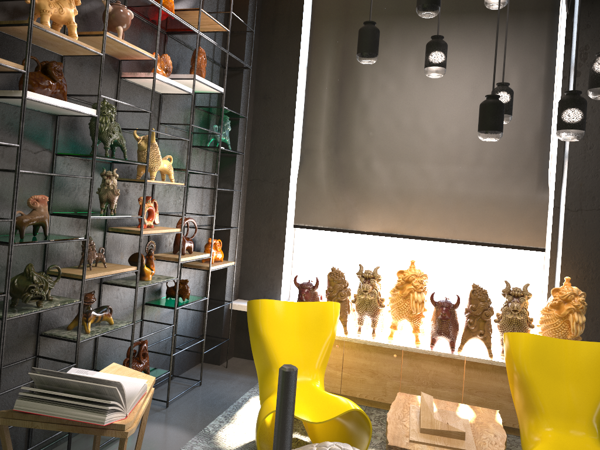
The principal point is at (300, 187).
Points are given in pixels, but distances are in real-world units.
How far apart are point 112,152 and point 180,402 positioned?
1.95 meters

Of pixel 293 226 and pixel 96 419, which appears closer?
pixel 96 419

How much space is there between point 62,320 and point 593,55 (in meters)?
4.20

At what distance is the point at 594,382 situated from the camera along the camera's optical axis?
2.95 metres

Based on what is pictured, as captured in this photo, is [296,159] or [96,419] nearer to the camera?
[96,419]

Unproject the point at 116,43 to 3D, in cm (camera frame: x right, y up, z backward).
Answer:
(-106, 83, -300)

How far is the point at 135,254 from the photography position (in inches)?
137

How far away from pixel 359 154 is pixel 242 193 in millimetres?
1173

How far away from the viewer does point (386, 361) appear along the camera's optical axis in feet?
13.1

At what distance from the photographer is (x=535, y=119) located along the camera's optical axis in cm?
431

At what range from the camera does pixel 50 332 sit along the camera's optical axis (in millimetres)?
2906

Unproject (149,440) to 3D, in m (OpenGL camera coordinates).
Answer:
(-0.94, -1.59, -3.24)

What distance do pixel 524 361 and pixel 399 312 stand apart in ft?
3.44

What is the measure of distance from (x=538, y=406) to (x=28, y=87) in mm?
3216

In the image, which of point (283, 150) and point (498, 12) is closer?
point (498, 12)

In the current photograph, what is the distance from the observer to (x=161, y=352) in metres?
4.12

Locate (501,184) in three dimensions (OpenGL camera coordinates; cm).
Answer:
(170, 3, -436)

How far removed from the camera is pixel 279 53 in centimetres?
501

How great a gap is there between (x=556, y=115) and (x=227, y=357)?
141 inches

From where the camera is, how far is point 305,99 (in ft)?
16.2

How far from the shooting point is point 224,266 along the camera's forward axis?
4506 millimetres

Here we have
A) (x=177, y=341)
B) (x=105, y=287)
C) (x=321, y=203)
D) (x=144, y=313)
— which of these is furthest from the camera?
(x=321, y=203)

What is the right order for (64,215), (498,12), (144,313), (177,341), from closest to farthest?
(498,12), (64,215), (144,313), (177,341)
